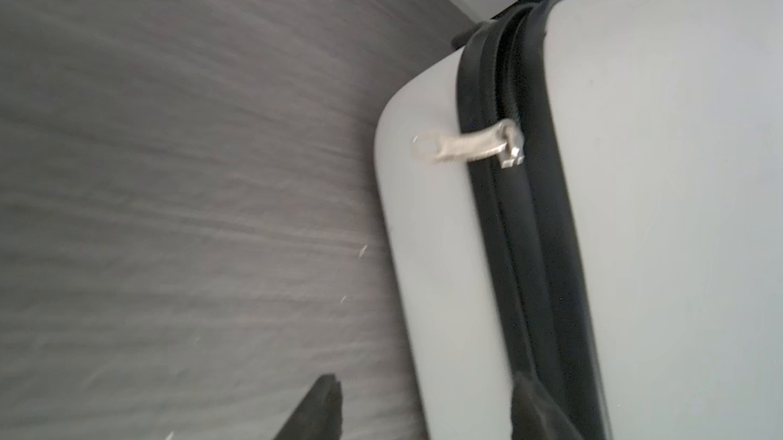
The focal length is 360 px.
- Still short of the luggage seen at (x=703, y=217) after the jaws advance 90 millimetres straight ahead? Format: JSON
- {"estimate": false}
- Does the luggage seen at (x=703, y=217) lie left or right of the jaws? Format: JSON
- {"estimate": "right"}
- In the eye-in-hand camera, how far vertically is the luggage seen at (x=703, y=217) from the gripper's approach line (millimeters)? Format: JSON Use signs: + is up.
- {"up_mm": 29}
